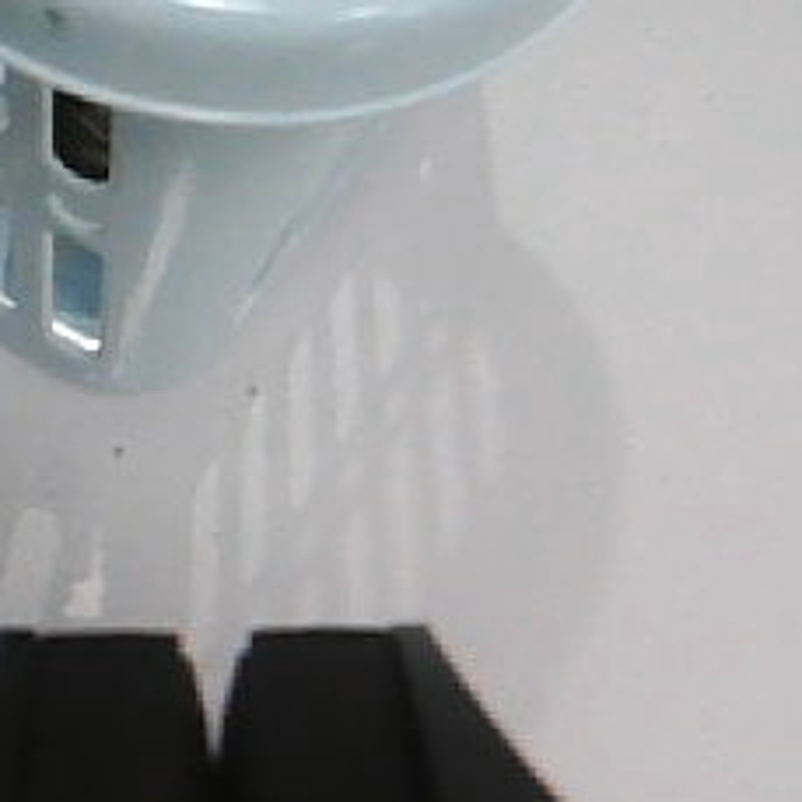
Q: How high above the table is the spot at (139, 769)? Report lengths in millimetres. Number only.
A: 247
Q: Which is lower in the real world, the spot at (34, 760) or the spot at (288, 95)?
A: spot at (288, 95)
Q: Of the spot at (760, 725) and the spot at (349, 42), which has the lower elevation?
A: spot at (760, 725)
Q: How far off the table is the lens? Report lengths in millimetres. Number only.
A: 343
